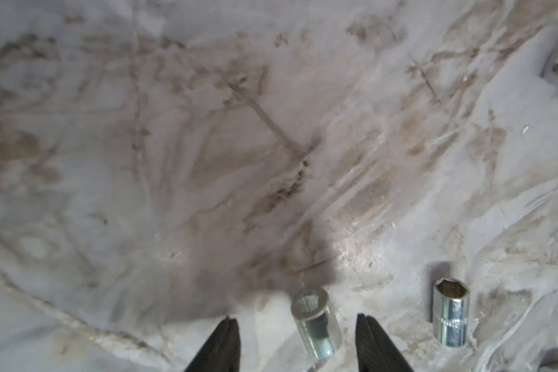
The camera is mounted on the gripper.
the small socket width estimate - 1.4 cm
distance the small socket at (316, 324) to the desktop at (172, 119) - 8.3 cm
